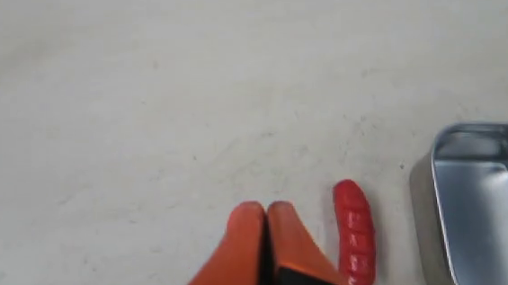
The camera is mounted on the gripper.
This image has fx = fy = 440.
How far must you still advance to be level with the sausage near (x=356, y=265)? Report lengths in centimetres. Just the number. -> 16.4
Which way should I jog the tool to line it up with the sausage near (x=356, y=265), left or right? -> right
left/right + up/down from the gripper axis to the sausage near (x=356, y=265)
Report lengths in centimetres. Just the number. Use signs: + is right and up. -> 6.8, -14.1
